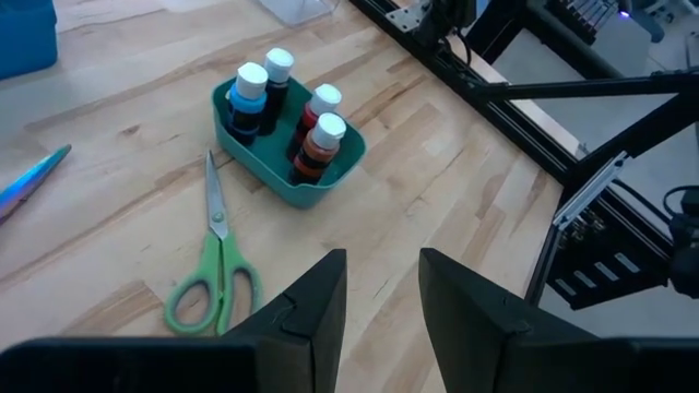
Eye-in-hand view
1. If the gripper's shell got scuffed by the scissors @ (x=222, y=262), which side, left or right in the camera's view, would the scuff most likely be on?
left
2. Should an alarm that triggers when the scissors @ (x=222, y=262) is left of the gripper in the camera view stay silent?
no
